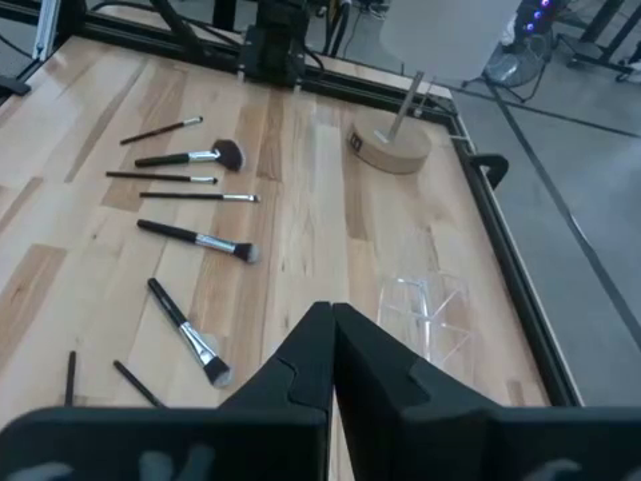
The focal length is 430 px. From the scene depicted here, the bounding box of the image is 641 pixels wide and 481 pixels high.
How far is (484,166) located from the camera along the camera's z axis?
0.77 meters

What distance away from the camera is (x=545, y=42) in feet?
11.33

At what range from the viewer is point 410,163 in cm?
70.7

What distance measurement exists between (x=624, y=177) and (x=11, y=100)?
3441 millimetres

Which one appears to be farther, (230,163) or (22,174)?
(230,163)

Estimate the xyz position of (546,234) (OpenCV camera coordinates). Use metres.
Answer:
(1.159, -0.031, 2.310)

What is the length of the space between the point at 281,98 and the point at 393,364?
76.4cm

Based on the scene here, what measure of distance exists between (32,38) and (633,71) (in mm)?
5063

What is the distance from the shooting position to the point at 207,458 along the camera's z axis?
0.04 metres

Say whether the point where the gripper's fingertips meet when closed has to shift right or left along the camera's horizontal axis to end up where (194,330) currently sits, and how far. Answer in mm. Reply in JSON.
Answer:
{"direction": "left", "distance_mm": 126}

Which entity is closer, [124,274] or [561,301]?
[124,274]

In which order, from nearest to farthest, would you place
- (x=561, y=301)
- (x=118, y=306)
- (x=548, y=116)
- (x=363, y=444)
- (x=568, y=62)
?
(x=363, y=444)
(x=118, y=306)
(x=561, y=301)
(x=548, y=116)
(x=568, y=62)

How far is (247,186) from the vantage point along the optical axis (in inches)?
23.31

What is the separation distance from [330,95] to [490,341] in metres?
0.53

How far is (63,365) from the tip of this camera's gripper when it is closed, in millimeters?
351

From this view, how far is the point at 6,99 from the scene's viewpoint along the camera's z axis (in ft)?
1.87

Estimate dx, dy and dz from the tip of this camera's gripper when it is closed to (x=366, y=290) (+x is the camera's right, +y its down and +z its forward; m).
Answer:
(0.052, 0.041, 0.415)

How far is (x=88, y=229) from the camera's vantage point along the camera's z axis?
0.47 m

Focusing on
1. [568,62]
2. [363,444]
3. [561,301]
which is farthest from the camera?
[568,62]

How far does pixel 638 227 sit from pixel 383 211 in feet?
8.58

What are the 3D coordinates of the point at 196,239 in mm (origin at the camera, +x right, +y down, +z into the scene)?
(-143, -1, 494)

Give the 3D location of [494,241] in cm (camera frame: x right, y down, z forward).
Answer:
(25.4, 0.1, 65.4)

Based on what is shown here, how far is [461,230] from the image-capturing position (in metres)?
0.66

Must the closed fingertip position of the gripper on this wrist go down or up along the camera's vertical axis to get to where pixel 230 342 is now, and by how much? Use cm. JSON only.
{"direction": "down", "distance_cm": 8.2}

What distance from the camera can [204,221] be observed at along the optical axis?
52.5cm

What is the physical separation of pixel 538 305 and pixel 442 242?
144 mm

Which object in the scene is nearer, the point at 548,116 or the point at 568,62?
the point at 548,116
